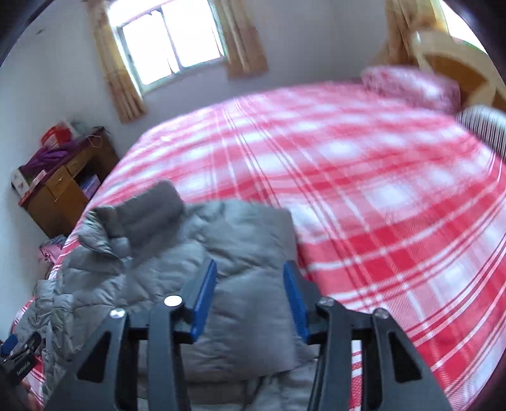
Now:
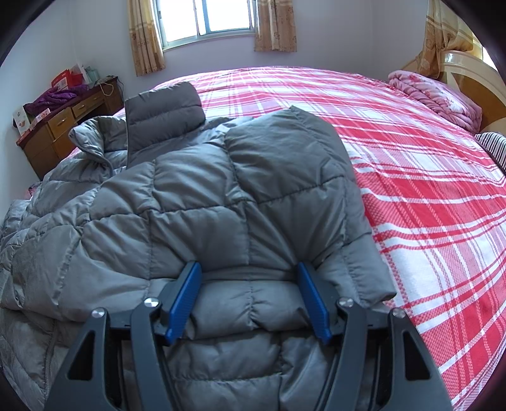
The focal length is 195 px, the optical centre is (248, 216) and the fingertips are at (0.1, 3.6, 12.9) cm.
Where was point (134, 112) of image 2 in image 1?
[125, 217]
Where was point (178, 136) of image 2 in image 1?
[164, 228]
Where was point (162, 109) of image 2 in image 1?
[147, 211]
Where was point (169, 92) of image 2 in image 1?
[149, 197]
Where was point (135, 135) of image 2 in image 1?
[132, 236]
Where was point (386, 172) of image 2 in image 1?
[343, 232]
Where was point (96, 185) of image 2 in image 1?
[113, 276]
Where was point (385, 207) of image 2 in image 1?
[334, 276]
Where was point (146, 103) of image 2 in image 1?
[133, 209]
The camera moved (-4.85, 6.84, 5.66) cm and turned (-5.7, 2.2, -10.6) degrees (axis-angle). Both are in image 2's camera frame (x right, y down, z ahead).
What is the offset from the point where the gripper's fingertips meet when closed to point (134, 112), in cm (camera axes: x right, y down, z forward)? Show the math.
Same point in image 1: (125, 217)
Lens distortion: too large to triangulate
Depth ≈ 17.8 cm
Right of the camera ≈ -13.5 cm
Down from the camera ≈ -12.4 cm
From the fingertips = (right, down, depth) − fingertips = (-13.5, -12.4, 17.8) − (0.1, 3.6, 12.9) = (-13.6, -16.0, 4.9) cm
Between the fingers? no
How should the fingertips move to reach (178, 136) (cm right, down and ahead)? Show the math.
Same point in image 1: (164, 228)
Lens distortion: too large to triangulate
Depth ≈ 21.4 cm
Right of the camera ≈ -8.6 cm
Down from the camera ≈ -9.8 cm
From the fingertips = (right, down, depth) − fingertips = (-8.6, -9.8, 21.4) − (0.1, 3.6, 12.9) = (-8.7, -13.4, 8.5) cm
Between the fingers? no
